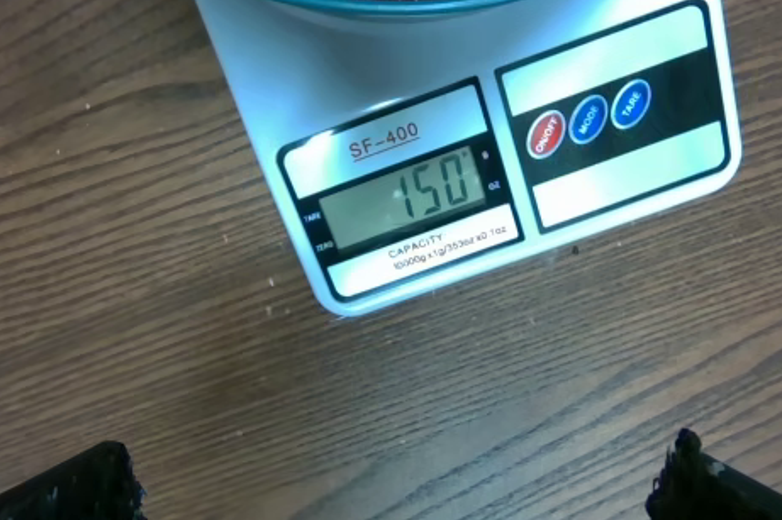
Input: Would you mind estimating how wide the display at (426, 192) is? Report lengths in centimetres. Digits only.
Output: 1.8
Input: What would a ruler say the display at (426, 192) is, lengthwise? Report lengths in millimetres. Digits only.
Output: 52
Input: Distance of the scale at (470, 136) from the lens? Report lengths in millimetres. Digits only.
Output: 177
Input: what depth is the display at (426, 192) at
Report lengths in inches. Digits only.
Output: 7.1
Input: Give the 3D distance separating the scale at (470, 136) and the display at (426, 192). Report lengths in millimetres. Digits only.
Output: 23
